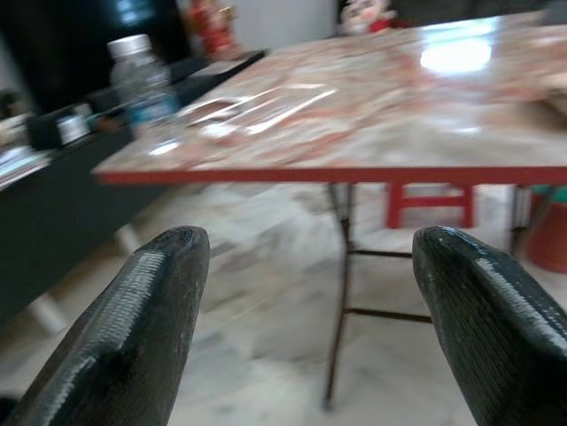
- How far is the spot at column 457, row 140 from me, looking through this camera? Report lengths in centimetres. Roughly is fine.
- 34 centimetres
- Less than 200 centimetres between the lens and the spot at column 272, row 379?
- Yes
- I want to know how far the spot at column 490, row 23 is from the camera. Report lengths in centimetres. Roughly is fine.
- 84 centimetres
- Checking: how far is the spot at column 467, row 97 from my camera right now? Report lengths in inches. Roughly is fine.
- 17 inches
